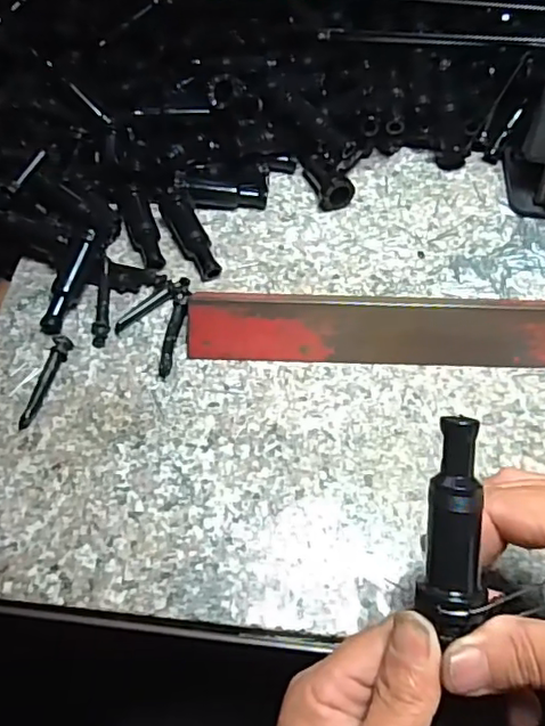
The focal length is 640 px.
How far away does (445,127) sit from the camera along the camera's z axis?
46.5 centimetres

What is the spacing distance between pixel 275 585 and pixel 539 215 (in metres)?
0.313

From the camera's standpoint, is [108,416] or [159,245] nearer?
[108,416]

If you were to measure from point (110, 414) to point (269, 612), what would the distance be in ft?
0.447

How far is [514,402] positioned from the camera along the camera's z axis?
1.214 ft

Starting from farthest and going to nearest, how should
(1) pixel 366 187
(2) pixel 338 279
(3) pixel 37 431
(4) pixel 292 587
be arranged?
(1) pixel 366 187, (2) pixel 338 279, (3) pixel 37 431, (4) pixel 292 587

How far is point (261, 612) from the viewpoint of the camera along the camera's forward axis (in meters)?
0.309

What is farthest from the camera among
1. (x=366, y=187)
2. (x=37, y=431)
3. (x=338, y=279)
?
(x=366, y=187)

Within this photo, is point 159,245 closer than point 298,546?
No

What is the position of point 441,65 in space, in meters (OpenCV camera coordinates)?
(0.128, -0.225, 0.467)

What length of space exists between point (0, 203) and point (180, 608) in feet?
0.911

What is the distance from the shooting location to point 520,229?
1.455 ft

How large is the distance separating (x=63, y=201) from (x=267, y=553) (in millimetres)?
269

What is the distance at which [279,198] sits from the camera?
0.459 meters

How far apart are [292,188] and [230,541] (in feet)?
0.858

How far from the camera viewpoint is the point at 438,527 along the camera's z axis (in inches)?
8.88

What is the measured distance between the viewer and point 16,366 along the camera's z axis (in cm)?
37.9

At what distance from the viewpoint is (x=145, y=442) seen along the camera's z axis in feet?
1.159

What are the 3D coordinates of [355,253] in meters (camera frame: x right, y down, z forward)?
(0.056, -0.075, 0.431)

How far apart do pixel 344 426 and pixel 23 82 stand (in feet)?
1.131

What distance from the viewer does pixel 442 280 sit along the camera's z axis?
0.419 meters

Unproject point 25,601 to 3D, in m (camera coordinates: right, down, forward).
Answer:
(-0.117, 0.112, 0.311)

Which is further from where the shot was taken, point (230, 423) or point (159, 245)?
point (159, 245)
